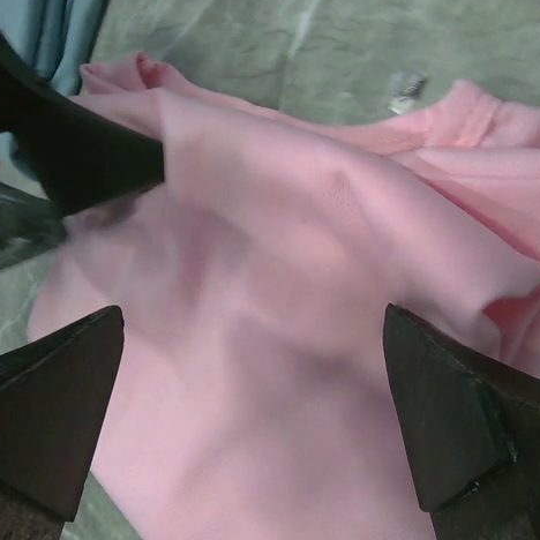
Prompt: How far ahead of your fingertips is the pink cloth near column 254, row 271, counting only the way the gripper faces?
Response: 27 millimetres.

